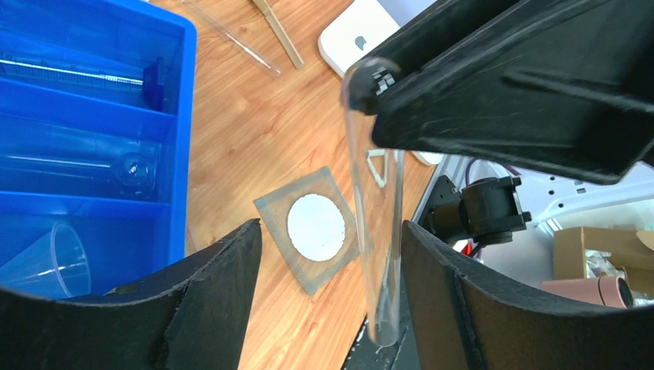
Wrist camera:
Hooking the funnel @ (46, 273) and towing it leftward across the picture would take it which way, toward the centre or away from the centre? Away from the centre
Would the part of the blue bin @ (99, 54) survive a crop that discards the left half of the image? No
If the image were mistakenly rotated 180 degrees, which side of centre would the blue bin @ (99, 54) land on, right or left? Right
When the funnel @ (46, 273) is dragged toward the photo's centre, which side of it leads, right or left? Right
